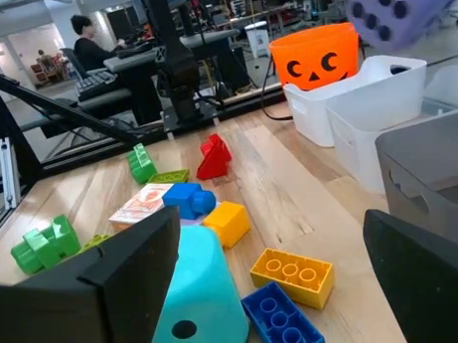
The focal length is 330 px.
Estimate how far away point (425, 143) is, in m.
0.32
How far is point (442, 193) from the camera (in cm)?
34.2
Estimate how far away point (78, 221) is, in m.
0.49
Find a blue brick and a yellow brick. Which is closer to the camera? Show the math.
Blue brick: at (177, 197), depth ≈ 38.6 cm
Yellow brick: at (228, 219), depth ≈ 34.6 cm
Comparison: 34.6 < 38.6
Closer: yellow brick
